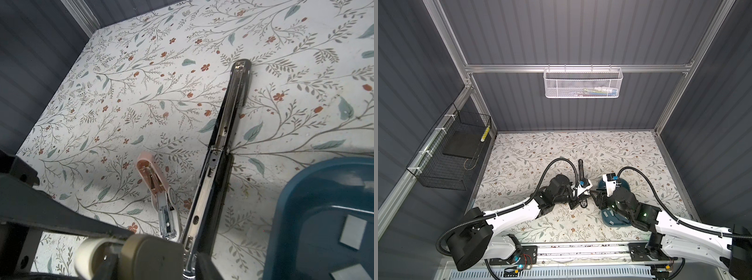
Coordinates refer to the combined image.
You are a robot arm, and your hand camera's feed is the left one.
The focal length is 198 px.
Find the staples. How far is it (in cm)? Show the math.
Position in the image: (353, 232)
Opposite edges: (349, 246), (357, 217)
Apparent size = √((357 − 349)² + (246 − 217)²) = 30 px
Actual size ≈ 2.5 cm
Distance from the camera = focal length × actual size / apparent size = 198 × 2.5 / 30 = 16.5 cm
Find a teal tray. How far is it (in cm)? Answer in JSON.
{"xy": [280, 223], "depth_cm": 14.8}
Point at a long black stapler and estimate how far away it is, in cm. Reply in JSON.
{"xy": [222, 150], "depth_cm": 24.2}
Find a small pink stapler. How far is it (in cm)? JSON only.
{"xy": [151, 178], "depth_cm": 25.5}
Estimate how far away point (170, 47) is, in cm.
44.7
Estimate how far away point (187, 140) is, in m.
0.308
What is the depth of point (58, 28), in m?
0.680
